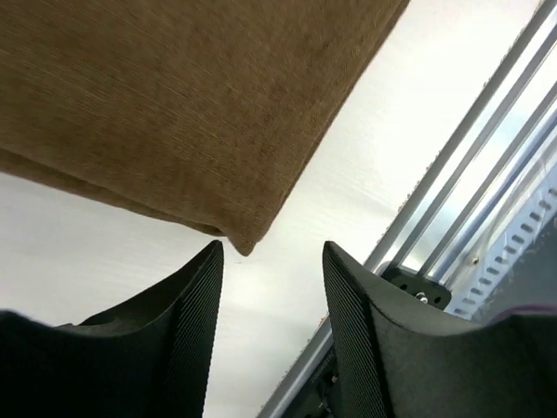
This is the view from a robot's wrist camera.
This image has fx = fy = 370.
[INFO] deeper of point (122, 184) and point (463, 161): point (463, 161)
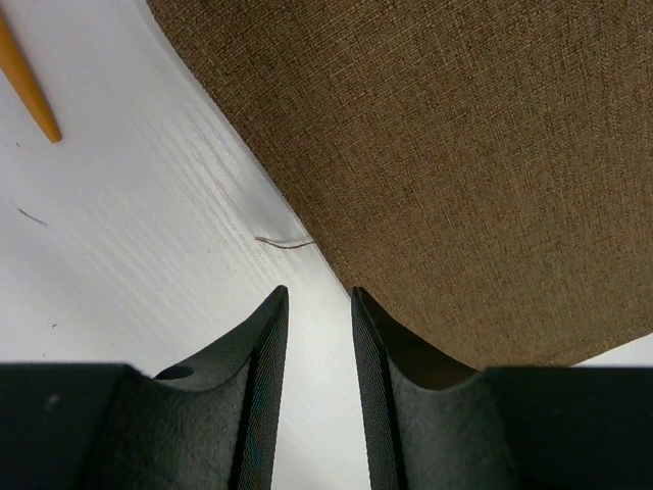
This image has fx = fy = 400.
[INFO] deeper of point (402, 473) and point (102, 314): point (102, 314)
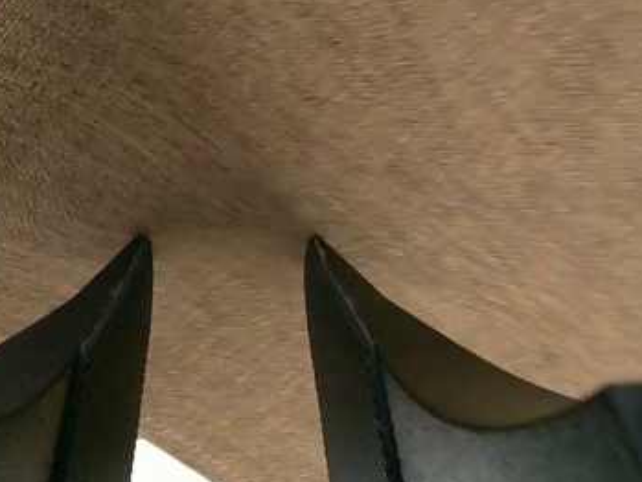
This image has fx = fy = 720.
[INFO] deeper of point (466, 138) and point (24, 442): point (466, 138)
